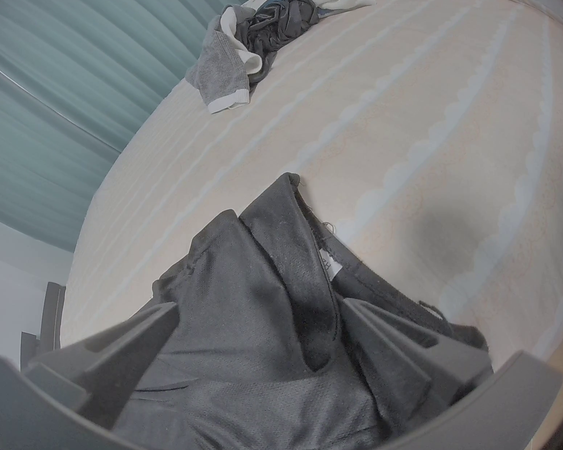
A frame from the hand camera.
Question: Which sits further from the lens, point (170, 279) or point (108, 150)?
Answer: Point (108, 150).

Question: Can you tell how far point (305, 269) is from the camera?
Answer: Approximately 12.1 centimetres.

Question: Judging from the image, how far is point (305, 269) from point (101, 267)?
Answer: They're about 52.8 centimetres apart.

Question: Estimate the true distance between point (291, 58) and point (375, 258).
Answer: Around 34.4 centimetres.

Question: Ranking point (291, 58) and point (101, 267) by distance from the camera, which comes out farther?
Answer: That would be point (101, 267).

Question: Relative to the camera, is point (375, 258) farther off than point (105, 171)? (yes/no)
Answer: no

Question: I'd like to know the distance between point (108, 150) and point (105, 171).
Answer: Best guess: 21.8 centimetres.

